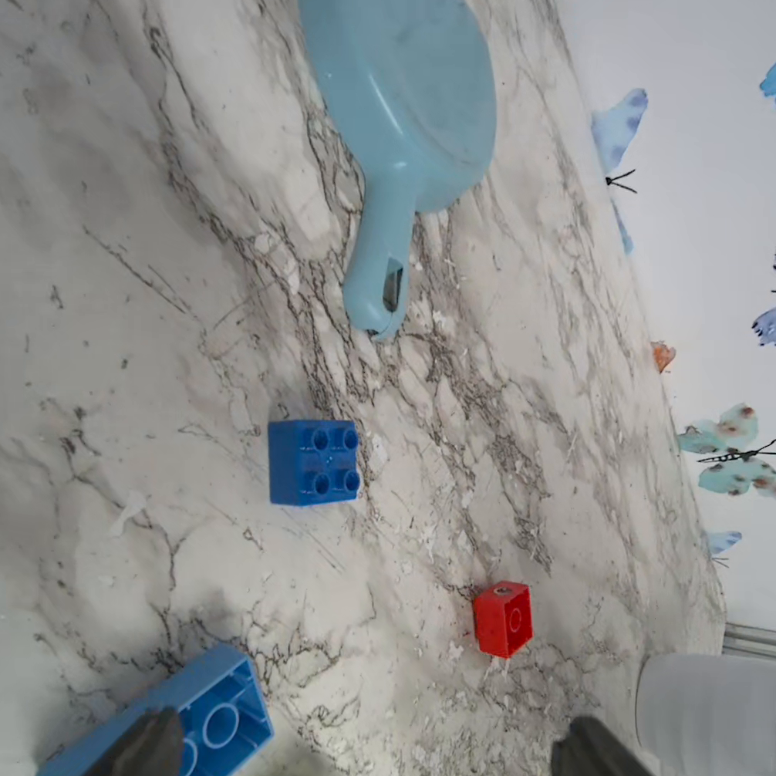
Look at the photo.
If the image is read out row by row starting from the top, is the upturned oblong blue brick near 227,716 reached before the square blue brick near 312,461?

No.

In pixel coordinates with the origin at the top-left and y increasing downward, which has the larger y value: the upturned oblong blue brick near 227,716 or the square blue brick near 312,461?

The upturned oblong blue brick.

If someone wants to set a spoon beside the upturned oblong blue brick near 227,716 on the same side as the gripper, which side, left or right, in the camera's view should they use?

Right.

